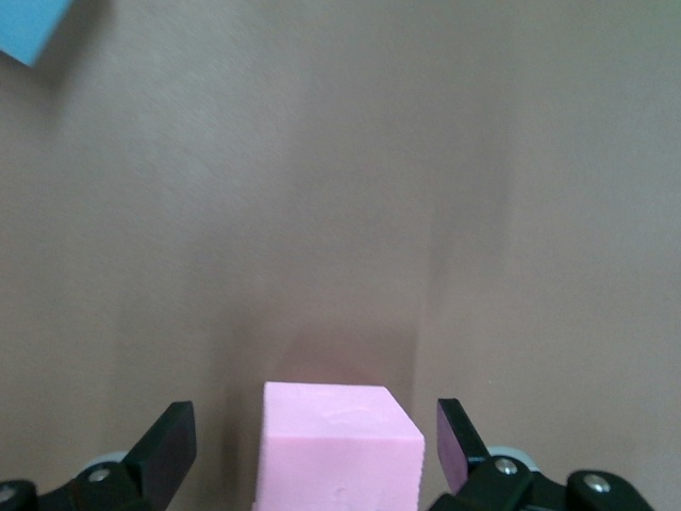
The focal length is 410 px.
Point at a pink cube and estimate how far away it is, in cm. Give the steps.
Location: (342, 447)
Endpoints: (261, 446), (423, 452)
Size in the image = sqrt((423 - 261)^2 + (452 - 446)^2) = 162 px
Real size: about 6.0 cm
Distance from the camera = focal length * real size / size in the image = 410 * 6.0 / 162 = 15.2 cm
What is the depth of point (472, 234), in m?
0.22
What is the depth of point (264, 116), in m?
0.20
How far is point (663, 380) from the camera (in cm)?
24.5
